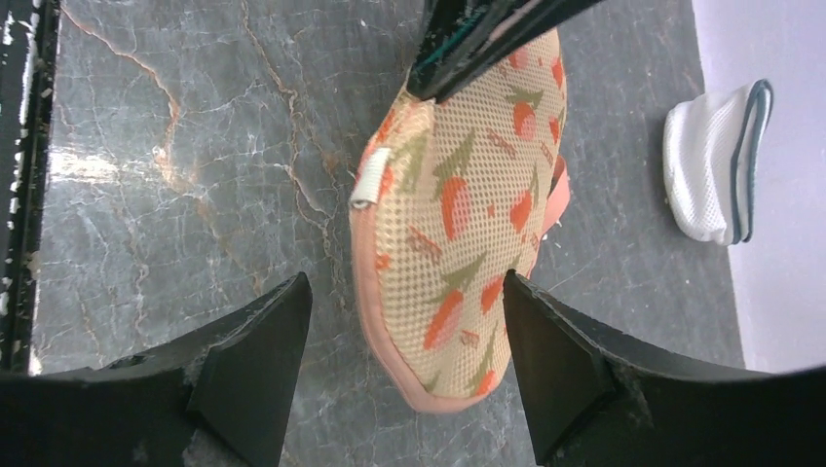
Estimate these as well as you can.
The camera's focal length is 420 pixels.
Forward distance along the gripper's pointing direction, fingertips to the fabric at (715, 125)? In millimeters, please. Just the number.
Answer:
281
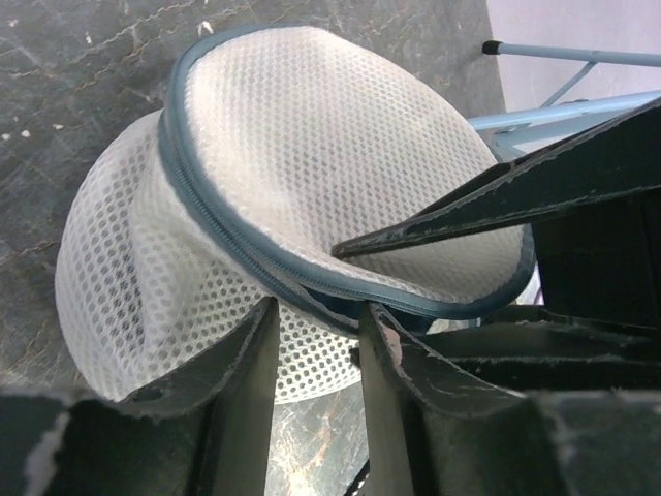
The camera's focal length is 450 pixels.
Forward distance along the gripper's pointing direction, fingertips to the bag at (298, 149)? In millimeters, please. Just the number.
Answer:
55
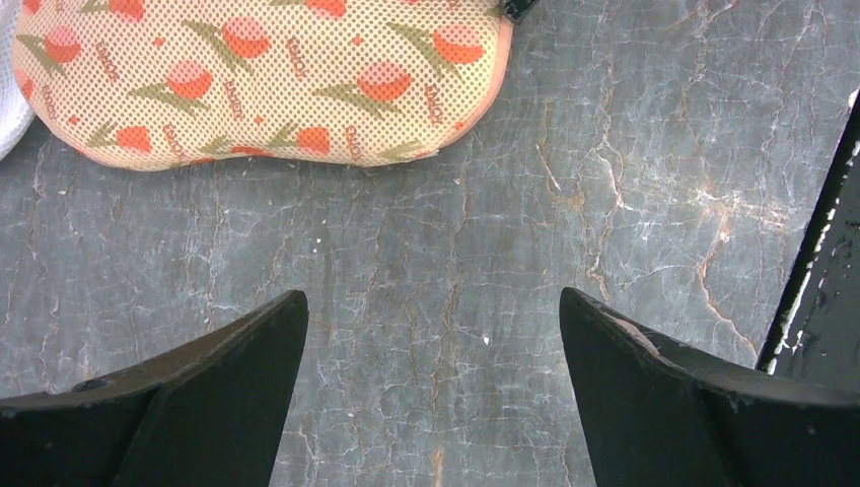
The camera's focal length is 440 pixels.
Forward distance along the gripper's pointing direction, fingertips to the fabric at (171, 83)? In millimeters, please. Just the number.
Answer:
155
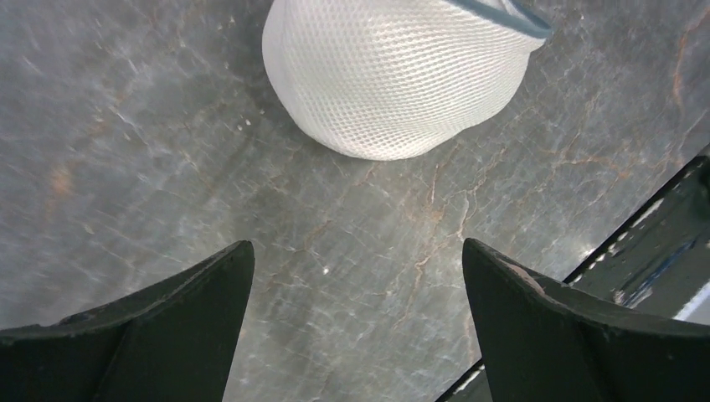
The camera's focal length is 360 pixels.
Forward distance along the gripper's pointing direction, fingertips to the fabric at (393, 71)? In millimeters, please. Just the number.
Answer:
94
